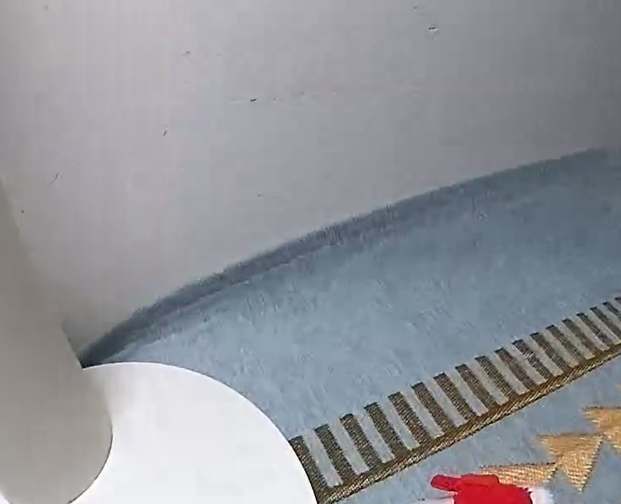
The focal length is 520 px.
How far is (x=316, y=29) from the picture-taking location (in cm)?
19.7

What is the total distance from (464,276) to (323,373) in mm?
91

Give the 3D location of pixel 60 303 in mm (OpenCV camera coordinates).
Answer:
(-109, 15, 205)

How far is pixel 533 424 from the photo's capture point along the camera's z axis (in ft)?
0.587

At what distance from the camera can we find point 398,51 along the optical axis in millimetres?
215

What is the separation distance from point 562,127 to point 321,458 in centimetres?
22.8

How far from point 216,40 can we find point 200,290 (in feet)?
0.353

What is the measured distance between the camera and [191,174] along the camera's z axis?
20.7cm

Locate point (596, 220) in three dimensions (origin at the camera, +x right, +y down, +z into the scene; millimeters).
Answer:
(176, -27, 291)

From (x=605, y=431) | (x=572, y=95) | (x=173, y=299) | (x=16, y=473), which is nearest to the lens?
(x=16, y=473)

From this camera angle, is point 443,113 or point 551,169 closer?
point 443,113

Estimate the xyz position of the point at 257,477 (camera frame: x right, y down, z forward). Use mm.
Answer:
(-19, 69, 152)

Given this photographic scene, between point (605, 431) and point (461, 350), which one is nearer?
point (605, 431)

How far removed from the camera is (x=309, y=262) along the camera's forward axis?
245 millimetres

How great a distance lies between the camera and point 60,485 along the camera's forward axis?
14.7 cm

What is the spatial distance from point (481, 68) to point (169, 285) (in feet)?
0.574

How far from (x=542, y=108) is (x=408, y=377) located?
0.168 metres

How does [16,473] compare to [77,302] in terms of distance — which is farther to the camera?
[77,302]

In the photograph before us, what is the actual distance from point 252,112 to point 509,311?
14.8cm

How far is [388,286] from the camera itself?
24.6 cm

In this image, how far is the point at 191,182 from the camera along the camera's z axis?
0.209 metres

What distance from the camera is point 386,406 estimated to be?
192 mm

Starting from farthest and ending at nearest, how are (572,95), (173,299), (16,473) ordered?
(572,95) → (173,299) → (16,473)
